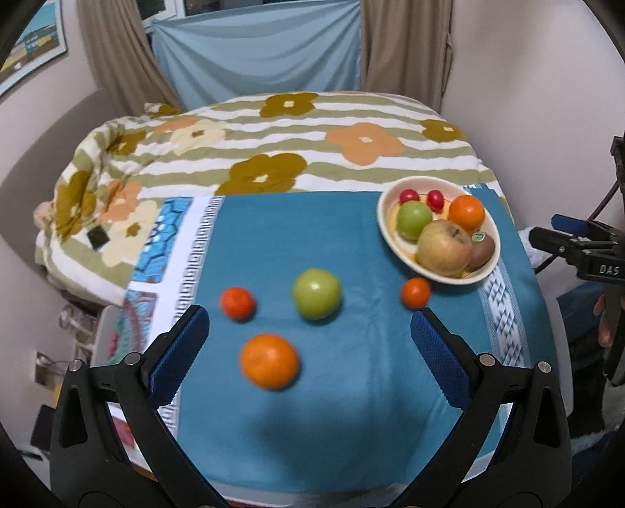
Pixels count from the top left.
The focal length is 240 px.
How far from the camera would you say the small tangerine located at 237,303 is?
The depth is 25.7 cm.
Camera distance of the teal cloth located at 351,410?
About 20.4 cm from the camera.
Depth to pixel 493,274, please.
28.8 cm or so.
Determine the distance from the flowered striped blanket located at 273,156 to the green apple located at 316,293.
The distance is about 64.7 cm.
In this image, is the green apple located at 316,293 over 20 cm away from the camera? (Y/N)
Y.
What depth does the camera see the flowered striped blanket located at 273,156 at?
77.9 cm or so.
